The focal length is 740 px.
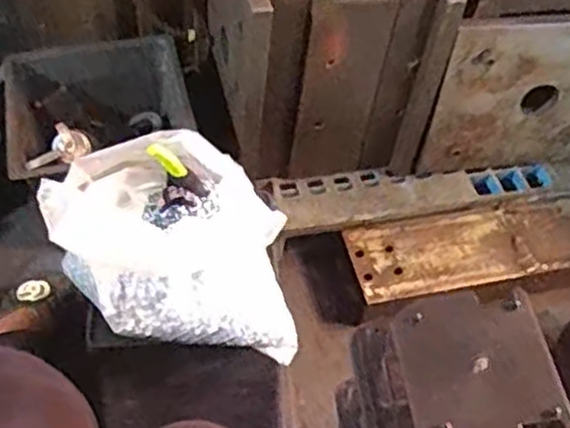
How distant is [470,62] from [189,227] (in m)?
0.51

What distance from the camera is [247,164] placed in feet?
3.67

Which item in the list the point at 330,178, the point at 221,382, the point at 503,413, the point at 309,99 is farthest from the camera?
the point at 330,178

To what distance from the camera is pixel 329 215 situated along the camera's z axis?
1.10 metres

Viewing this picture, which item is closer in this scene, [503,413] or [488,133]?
[503,413]

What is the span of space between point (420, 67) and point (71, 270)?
541 millimetres

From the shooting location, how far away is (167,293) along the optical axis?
2.291 feet

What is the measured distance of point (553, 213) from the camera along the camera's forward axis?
1148mm

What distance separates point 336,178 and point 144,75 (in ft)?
1.10

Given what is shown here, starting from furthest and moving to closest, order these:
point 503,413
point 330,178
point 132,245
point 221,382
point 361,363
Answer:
point 330,178
point 221,382
point 132,245
point 361,363
point 503,413

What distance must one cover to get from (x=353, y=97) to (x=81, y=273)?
18.82 inches

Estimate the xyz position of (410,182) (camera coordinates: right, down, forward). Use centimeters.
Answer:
(19.7, -4.9, 115.5)

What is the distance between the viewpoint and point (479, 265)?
1.08 meters

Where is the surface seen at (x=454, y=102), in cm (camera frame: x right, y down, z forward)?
(24.4, -16.0, 106.4)

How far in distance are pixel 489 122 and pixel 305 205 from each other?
301 millimetres

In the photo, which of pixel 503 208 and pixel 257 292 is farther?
pixel 503 208

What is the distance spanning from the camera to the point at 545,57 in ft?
3.37

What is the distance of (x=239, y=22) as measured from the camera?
3.117 feet

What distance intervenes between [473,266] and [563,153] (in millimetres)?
265

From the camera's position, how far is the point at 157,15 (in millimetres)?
1164

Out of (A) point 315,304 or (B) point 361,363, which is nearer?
(B) point 361,363

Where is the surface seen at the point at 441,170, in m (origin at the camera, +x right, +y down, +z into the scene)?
(0.245, -0.069, 1.161)

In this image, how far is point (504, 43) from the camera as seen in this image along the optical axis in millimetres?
994
